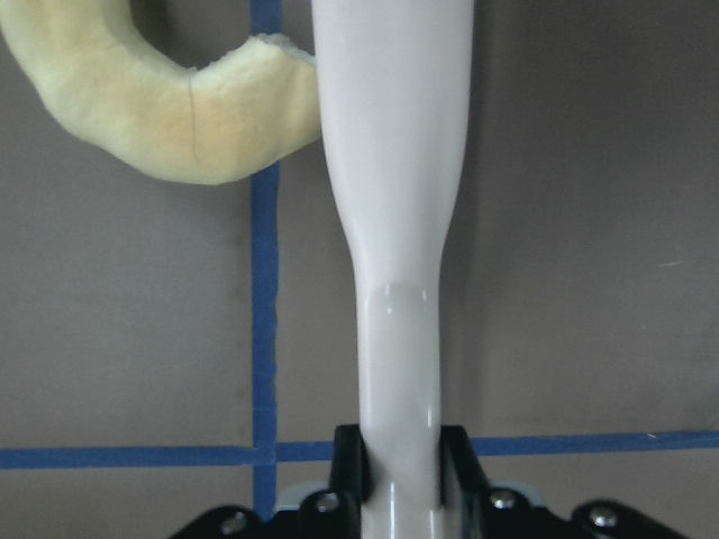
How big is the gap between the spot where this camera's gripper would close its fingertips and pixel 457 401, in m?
0.07

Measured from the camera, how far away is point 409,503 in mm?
142

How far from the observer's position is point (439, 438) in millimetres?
147

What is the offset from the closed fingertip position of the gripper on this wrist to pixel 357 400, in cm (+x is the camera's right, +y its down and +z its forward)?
(-1.4, -0.4, 5.8)

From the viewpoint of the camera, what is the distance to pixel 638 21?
18.3 centimetres

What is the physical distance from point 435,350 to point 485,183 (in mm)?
80

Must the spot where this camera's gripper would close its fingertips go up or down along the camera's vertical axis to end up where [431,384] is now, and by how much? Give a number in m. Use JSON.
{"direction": "up", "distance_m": 0.027}

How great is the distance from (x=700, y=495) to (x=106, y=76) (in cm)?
31.6

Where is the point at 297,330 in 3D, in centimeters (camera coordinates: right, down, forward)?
(-2.5, 2.3, 20.5)

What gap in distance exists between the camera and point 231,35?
16.9cm

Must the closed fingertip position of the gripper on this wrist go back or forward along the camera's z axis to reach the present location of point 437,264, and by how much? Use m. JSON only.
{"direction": "back", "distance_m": 0.020}

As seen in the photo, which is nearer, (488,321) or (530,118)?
(530,118)

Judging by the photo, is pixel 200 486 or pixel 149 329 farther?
pixel 200 486

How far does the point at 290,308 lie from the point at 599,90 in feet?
0.46

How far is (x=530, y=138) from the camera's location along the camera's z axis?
19.1 cm

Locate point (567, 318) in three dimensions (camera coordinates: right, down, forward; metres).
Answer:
(0.086, 0.020, 0.218)

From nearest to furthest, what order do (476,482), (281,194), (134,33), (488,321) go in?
(476,482), (134,33), (281,194), (488,321)

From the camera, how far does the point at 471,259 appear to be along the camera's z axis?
204 millimetres

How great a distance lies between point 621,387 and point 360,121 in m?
0.18

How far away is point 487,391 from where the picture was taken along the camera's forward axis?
0.22m

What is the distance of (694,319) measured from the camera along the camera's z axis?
8.89 inches

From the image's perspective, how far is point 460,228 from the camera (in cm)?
19.9

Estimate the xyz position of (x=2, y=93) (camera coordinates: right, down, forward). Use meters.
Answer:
(-0.115, -0.057, 0.166)

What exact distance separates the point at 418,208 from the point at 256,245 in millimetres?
80

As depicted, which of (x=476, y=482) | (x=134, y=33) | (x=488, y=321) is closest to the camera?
(x=476, y=482)

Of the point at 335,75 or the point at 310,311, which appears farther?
the point at 310,311

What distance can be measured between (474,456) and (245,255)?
4.20 inches
